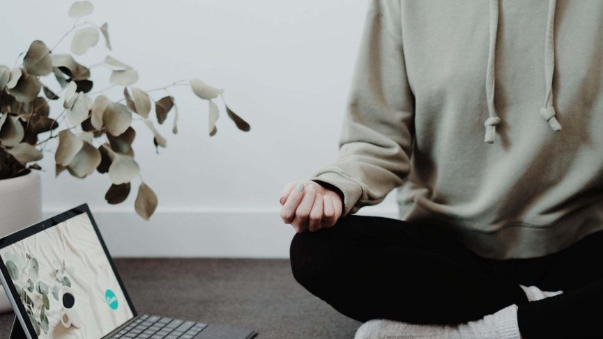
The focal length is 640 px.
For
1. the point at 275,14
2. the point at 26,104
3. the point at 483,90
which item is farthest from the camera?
the point at 275,14

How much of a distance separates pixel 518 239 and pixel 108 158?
73 cm

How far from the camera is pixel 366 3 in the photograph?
1.49m

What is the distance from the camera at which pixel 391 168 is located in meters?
1.03

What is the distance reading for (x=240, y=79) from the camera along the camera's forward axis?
5.11 ft

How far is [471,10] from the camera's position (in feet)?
3.36

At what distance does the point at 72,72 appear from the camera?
48.5 inches

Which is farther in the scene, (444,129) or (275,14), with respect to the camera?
(275,14)

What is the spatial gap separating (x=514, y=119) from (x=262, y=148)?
2.38 feet

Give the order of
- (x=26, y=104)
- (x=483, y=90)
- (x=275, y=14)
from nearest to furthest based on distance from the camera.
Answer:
(x=483, y=90)
(x=26, y=104)
(x=275, y=14)

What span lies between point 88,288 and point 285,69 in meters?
0.71

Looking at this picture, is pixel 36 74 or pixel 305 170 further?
pixel 305 170

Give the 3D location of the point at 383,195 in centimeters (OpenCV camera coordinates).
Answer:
(13, 4, 100)

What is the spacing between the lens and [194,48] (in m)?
1.56

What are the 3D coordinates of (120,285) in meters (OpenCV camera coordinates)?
(-0.33, 0.21, 1.16)

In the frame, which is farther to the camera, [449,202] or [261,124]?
[261,124]

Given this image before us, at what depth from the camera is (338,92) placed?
1533mm

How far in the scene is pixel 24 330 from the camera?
934 millimetres

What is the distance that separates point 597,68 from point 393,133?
1.09 feet

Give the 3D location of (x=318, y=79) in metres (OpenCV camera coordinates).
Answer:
(0.04, -0.22, 1.53)

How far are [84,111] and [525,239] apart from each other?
29.9 inches

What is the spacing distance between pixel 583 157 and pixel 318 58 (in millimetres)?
713

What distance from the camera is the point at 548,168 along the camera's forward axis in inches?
39.6
